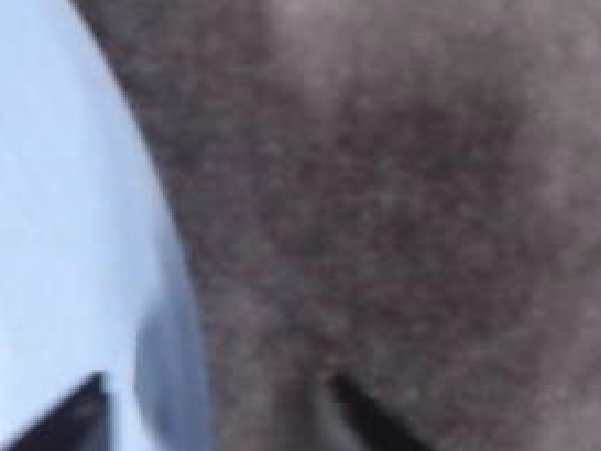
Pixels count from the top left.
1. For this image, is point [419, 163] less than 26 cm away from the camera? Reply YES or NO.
YES
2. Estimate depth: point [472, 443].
13.2 cm
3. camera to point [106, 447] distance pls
11.8 cm
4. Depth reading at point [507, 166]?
12.6 cm
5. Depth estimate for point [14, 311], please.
13.9 cm
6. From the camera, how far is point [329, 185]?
13.3 cm
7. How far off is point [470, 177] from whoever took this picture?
12.7 cm
